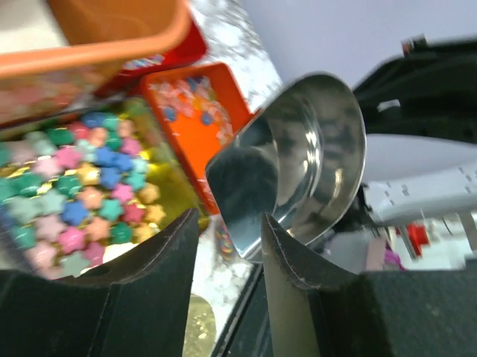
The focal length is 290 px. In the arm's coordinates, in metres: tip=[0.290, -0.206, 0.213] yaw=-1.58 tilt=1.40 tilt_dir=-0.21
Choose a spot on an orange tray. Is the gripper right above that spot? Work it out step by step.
Orange tray: at (194, 143)
Spot straight below the gripper: (82, 259)
Error right in the picture ≈ 0.129 m
Error up in the picture ≈ 0.189 m
Picture right, in the arm's axes = (cos(yaw), sin(yaw)) = (cos(-1.58), sin(-1.58)) = (-0.009, -1.000)
Picture up, in the arm's axes = (-sin(yaw), cos(yaw)) = (1.000, -0.009)
Move = error right * picture right + error up * picture up = 0.129 * (-0.009, -1.000) + 0.189 * (1.000, -0.009) = (0.188, -0.131) m
Target = tip + move = (0.290, -0.206) + (0.188, -0.131) = (0.478, -0.337) m
Length of the move = sqrt(0.188^2 + (-0.131)^2) = 0.229 m
Lined up (within 0.02 m)? 0.229 >= 0.02, so no
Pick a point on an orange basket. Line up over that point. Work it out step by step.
Orange basket: at (116, 31)
Spot straight below the gripper: (82, 259)
Error right in the picture ≈ -0.044 m (measured parallel to the ground, though from here the point appears right of the landing spot)
Error up in the picture ≈ 0.183 m
Picture right, in the arm's axes = (cos(yaw), sin(yaw)) = (cos(-1.58), sin(-1.58)) = (-0.009, -1.000)
Picture up, in the arm's axes = (-sin(yaw), cos(yaw)) = (1.000, -0.009)
Move = error right * picture right + error up * picture up = -0.044 * (-0.009, -1.000) + 0.183 * (1.000, -0.009) = (0.183, 0.042) m
Target = tip + move = (0.290, -0.206) + (0.183, 0.042) = (0.473, -0.164) m
Length of the move = sqrt(0.183^2 + 0.042^2) = 0.188 m
Lined up already (within 0.02 m)? 0.188 >= 0.02, so no
